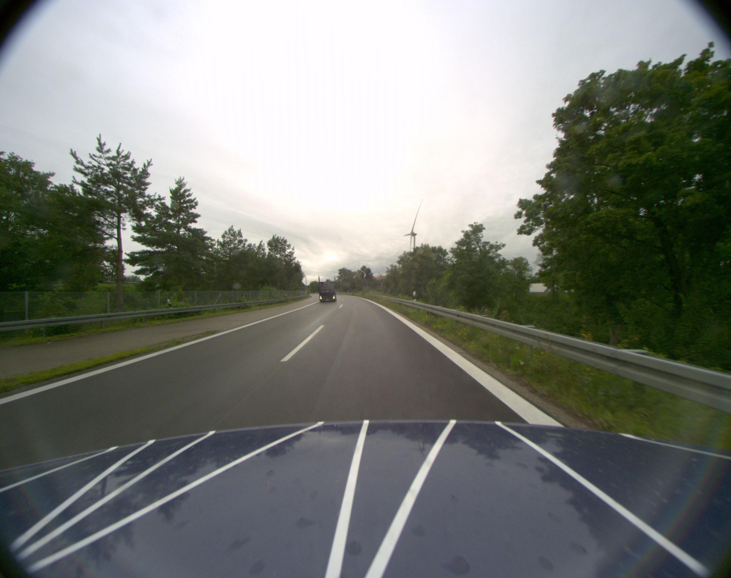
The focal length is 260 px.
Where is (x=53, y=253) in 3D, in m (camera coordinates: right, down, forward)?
(-16.06, -1.94, 13.15)

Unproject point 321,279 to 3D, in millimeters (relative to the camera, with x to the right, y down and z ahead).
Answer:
(-7106, -1910, 40095)

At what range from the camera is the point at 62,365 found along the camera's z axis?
6780mm

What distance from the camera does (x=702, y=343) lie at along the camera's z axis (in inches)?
260

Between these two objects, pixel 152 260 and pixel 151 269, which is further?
pixel 151 269

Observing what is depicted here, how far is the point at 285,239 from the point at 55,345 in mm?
42905

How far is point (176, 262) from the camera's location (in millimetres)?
21410

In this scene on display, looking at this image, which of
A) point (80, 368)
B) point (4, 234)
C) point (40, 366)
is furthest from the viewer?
point (4, 234)

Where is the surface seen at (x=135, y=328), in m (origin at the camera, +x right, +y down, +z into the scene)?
(-11.67, 1.83, 12.93)

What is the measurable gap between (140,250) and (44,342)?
1471 cm

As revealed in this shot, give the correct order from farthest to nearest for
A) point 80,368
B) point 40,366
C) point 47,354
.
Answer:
1. point 47,354
2. point 40,366
3. point 80,368

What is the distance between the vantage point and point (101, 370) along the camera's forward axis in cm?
624

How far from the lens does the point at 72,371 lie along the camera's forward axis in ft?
20.0

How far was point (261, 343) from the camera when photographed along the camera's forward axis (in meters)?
8.73

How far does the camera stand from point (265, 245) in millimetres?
43708

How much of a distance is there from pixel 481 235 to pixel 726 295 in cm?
2432

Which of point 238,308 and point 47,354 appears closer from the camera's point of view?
point 47,354

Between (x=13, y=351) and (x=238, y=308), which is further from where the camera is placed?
(x=238, y=308)

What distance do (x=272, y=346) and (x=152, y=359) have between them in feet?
10.2

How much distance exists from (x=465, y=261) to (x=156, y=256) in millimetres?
30665

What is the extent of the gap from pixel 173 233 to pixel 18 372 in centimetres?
1976

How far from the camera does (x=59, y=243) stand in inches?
513

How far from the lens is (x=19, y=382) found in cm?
530
